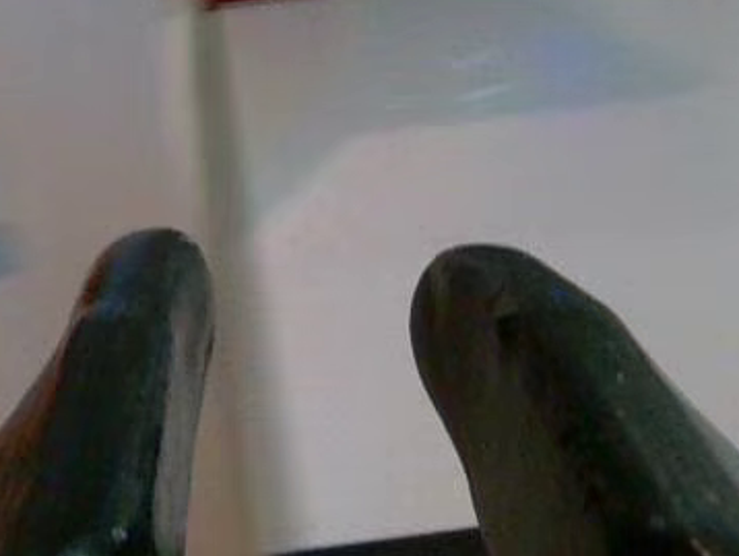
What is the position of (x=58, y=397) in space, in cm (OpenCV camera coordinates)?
(-2.5, 1.0, 6.4)

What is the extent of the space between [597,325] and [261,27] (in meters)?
0.75

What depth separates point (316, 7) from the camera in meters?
0.82

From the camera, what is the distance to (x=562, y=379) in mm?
72

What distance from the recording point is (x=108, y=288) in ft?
0.26

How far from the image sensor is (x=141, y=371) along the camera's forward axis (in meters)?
0.07

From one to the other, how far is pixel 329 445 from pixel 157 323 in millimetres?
221

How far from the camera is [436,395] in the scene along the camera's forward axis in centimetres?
10.2

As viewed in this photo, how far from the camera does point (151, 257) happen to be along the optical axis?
84mm

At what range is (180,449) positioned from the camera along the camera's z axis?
71mm

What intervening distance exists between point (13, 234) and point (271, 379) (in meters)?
0.14

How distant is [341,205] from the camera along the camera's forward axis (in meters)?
0.44

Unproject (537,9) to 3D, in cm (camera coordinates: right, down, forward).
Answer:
(15.5, -25.0, 78.9)

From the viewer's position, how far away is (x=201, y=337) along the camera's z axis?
0.09 meters

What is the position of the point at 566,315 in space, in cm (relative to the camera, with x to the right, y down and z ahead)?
(1.7, 0.3, 7.9)
